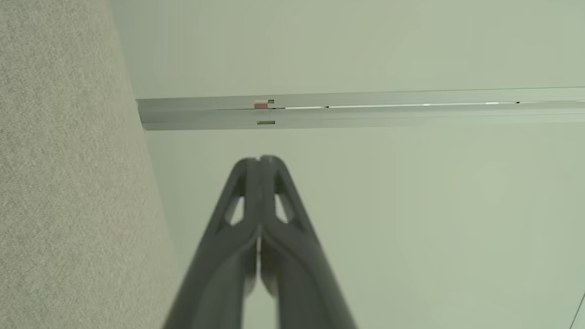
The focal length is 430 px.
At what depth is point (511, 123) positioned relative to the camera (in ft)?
2.614

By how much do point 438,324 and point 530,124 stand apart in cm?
58.3

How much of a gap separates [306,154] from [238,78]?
20.8cm

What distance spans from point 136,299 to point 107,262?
0.259 ft

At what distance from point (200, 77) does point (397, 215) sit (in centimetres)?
50.1

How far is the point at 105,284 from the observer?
1.063ft

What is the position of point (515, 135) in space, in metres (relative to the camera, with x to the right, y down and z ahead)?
(0.405, -0.055, 0.807)

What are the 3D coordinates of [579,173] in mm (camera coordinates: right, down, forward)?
(547, 15, 854)

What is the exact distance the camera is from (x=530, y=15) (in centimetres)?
67.1

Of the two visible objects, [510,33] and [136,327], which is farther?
[510,33]

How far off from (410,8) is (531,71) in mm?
236

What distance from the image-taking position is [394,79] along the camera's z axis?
29.18 inches

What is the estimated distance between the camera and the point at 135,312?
1.262 feet

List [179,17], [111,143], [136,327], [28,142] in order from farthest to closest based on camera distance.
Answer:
[179,17]
[136,327]
[111,143]
[28,142]

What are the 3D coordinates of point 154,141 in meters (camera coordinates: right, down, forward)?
(-0.277, -0.048, 0.826)

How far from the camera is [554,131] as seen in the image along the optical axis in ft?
2.629

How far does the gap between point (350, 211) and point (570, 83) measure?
45.1 cm

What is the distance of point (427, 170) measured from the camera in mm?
858

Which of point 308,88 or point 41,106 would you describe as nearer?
point 41,106

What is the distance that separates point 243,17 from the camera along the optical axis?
2.213 ft

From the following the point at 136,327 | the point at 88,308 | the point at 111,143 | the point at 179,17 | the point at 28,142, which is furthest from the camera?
the point at 179,17

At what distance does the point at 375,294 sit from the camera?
1066 millimetres

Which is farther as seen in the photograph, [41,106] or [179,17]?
[179,17]
